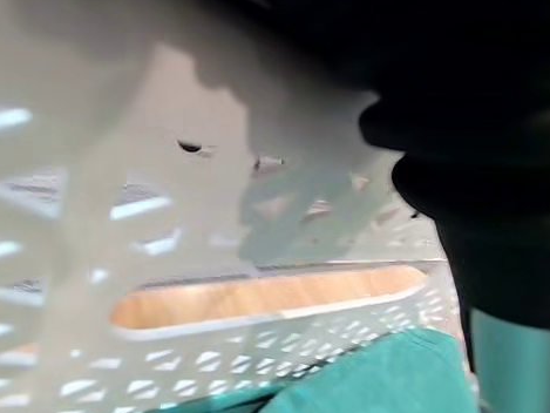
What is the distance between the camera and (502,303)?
0.063 m

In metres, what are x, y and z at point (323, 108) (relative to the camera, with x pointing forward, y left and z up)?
(0.070, -0.009, 0.018)

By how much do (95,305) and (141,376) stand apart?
0.124ft

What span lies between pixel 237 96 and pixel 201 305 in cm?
7.0

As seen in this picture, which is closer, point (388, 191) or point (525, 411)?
point (525, 411)

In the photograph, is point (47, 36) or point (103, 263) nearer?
point (47, 36)

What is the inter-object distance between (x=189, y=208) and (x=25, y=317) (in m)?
0.040

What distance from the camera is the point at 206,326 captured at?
107 millimetres

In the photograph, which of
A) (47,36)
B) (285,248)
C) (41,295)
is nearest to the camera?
(47,36)

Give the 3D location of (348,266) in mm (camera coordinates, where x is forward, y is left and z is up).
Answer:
(122, -25, -20)

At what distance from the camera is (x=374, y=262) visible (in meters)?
0.128

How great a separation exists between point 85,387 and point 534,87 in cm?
11.6

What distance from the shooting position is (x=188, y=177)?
6.7 cm

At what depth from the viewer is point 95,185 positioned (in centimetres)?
6.2

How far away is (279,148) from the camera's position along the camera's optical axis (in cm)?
7.3

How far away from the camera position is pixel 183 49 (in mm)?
53

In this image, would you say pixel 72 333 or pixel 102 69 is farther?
pixel 72 333

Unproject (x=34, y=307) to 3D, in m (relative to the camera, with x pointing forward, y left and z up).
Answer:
(0.074, 0.048, -0.020)

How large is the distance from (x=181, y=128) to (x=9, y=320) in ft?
0.174

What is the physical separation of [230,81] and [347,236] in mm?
64

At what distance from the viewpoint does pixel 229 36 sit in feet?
0.181

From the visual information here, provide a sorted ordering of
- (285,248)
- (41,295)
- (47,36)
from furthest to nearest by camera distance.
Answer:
(285,248) → (41,295) → (47,36)

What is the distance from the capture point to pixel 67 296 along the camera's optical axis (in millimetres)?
76
